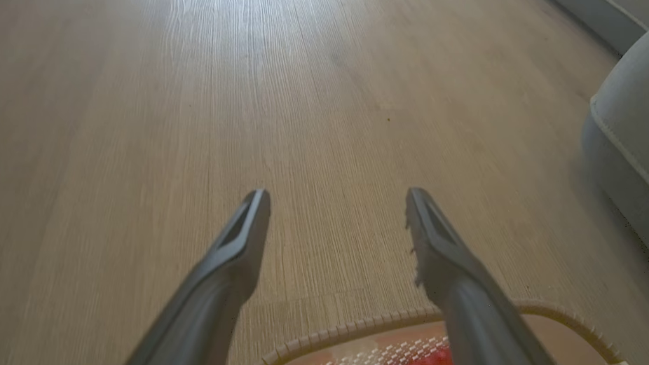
Is the camera more than 6.8 in away from pixel x=70, y=312?

yes

Is the camera more than 7.1 in away from pixel x=300, y=291?

yes

Is the camera more than 6.9 in away from pixel x=143, y=314?

yes

Is the camera more than 12 in away from pixel x=317, y=68?

yes

Is the camera more than 40 in away from pixel x=5, y=49?

no

Is the camera more than 10 in away from pixel x=394, y=171?

yes

How far into the scene is pixel x=644, y=314, counting from the camera in inches? Answer in a sentence.

The distance from the camera to pixel x=644, y=314 is 16.7 in.

What's the 3D distance pixel x=70, y=312 to pixel x=5, y=49 in inches? Answer in a sentence.

The straight-line distance between pixel x=70, y=312 and pixel x=5, y=49 is 21.4 in.

